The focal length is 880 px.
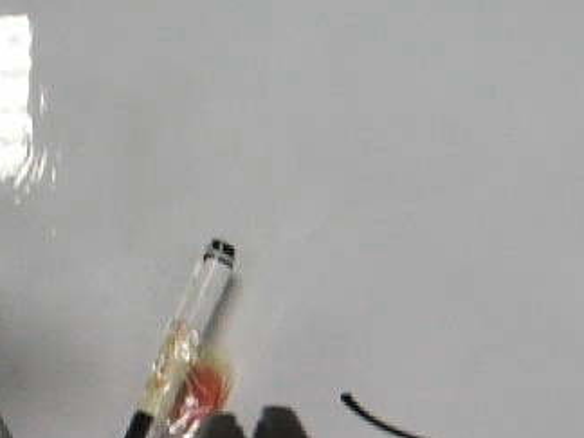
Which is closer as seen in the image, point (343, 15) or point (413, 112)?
point (413, 112)

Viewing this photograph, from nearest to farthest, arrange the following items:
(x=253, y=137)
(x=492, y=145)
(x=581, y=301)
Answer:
(x=581, y=301) < (x=492, y=145) < (x=253, y=137)

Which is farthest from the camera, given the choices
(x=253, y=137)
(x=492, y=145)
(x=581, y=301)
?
(x=253, y=137)

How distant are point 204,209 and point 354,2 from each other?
0.428ft

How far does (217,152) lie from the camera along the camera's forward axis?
45.8 centimetres

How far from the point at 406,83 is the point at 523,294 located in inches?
4.99

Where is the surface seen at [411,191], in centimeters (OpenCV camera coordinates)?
(5.1, -1.1, 37.8)

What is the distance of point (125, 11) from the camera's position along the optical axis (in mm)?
567

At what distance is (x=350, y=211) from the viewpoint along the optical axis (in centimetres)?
39.1

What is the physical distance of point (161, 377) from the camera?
37.3 centimetres

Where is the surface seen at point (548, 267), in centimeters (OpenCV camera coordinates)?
(9.3, 1.8, 32.7)

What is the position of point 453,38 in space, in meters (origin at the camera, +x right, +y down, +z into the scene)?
(0.073, -0.082, 0.408)

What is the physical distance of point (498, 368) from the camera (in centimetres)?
31.9

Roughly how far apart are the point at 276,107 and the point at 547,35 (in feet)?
0.447

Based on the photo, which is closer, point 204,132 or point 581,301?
point 581,301

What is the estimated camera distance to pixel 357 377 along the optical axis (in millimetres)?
348

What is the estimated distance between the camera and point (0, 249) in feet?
1.719

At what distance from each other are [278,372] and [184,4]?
26.0 centimetres

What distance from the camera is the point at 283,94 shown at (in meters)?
0.451

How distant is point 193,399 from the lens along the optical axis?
37.6cm

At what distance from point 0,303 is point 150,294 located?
0.117m

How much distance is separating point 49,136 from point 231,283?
206 millimetres
